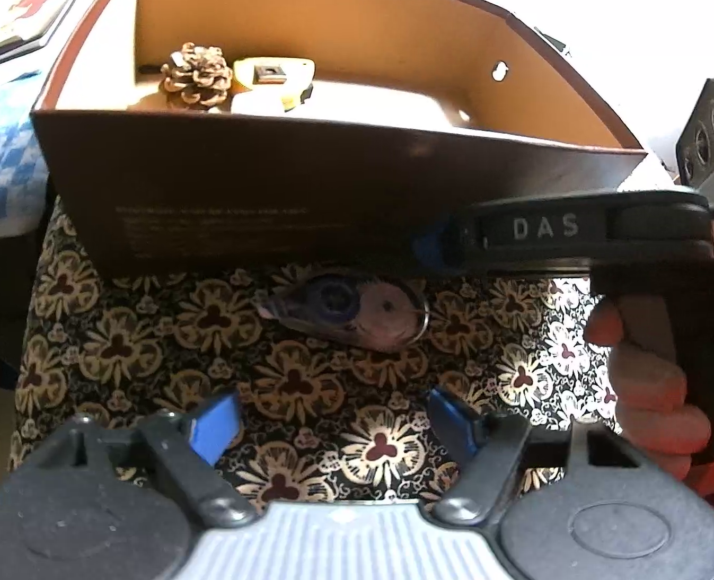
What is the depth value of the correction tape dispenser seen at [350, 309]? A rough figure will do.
198mm
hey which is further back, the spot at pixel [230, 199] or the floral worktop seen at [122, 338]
the floral worktop seen at [122, 338]
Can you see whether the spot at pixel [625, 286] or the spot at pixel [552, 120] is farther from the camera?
the spot at pixel [552, 120]
